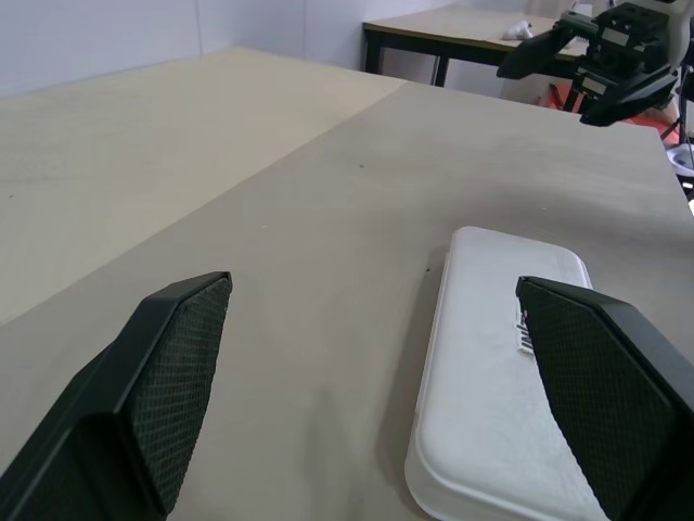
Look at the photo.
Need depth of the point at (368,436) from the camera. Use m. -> 0.19
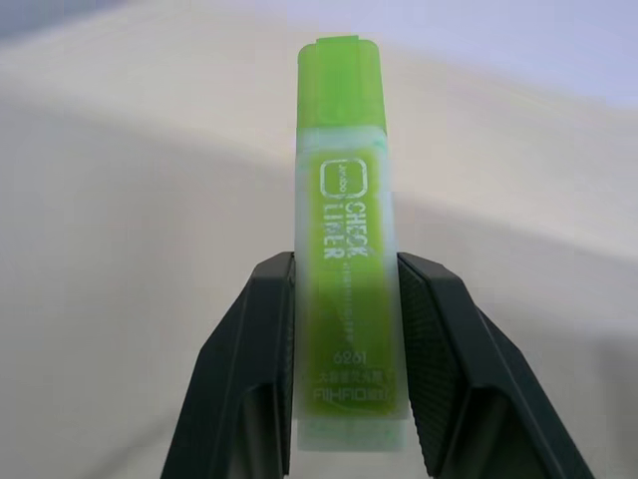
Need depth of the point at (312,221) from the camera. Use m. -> 0.09
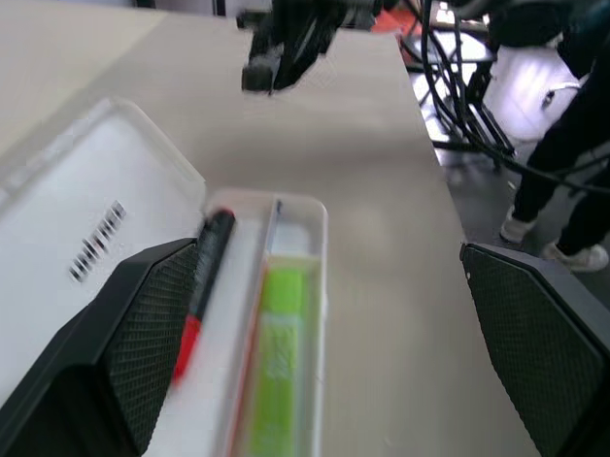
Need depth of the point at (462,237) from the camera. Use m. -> 0.30
